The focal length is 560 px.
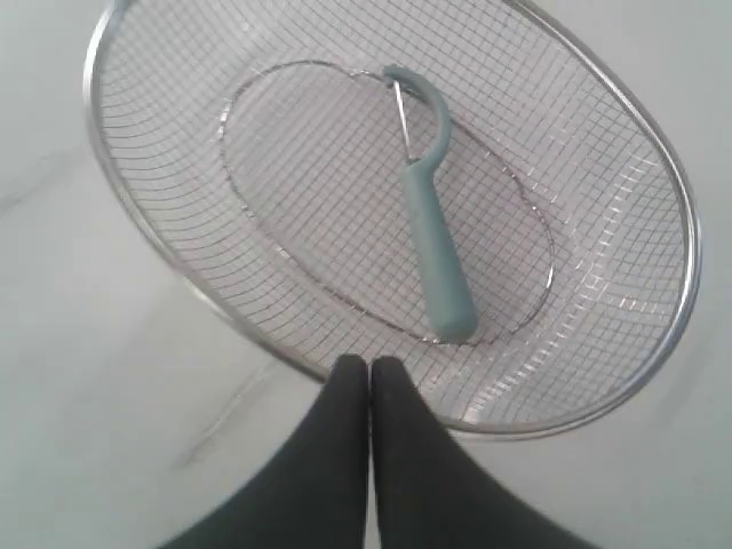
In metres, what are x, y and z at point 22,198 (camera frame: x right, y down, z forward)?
(-0.197, -0.029, 0.327)

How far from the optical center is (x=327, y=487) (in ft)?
0.230

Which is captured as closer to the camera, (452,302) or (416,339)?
(452,302)

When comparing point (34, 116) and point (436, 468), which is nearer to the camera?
point (436, 468)

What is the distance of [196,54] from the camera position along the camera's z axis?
0.327 metres

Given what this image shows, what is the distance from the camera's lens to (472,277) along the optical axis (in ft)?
1.027

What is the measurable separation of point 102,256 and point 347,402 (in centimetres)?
26.7

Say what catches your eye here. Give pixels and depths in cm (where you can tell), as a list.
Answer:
- wire mesh basket (642, 148)
- teal peeler (431, 235): 29.6 cm

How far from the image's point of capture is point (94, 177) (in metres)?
0.330

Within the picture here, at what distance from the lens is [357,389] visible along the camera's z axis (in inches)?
3.90

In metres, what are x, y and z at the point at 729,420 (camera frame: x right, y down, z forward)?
(0.190, 0.089, 0.296)

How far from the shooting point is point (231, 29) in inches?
13.21

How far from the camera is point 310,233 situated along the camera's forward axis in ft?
1.052

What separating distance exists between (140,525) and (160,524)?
1.0 centimetres

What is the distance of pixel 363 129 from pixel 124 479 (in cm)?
22.9

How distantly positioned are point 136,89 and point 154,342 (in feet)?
0.443

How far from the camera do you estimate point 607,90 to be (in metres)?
0.281

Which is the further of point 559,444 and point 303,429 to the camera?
point 559,444
